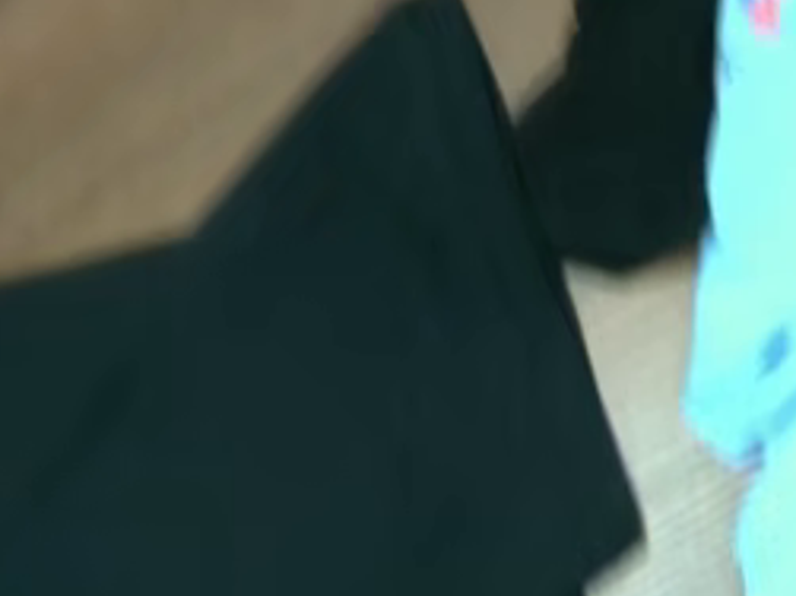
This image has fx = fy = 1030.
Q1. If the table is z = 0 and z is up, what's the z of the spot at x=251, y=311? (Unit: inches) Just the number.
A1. 0.0

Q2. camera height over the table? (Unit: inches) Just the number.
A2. 16.4

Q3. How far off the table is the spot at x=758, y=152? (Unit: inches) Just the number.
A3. 0.9

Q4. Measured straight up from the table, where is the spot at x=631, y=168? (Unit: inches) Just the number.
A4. 0.8

